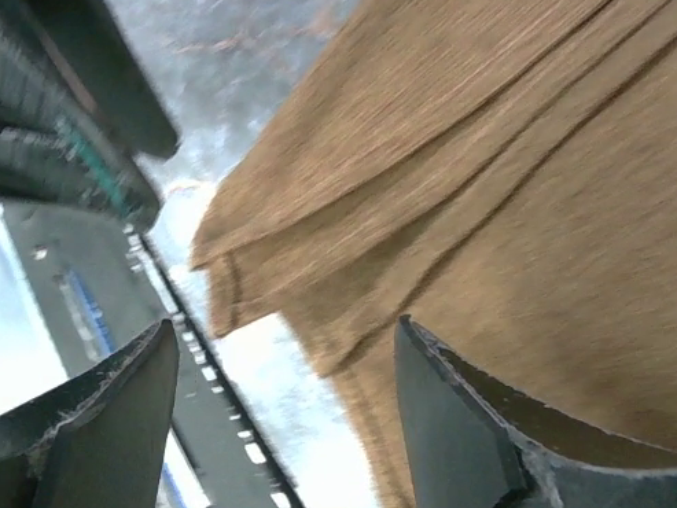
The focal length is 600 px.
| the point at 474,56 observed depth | 16.4 cm |
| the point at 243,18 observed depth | 23.9 cm |
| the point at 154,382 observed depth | 11.8 cm |
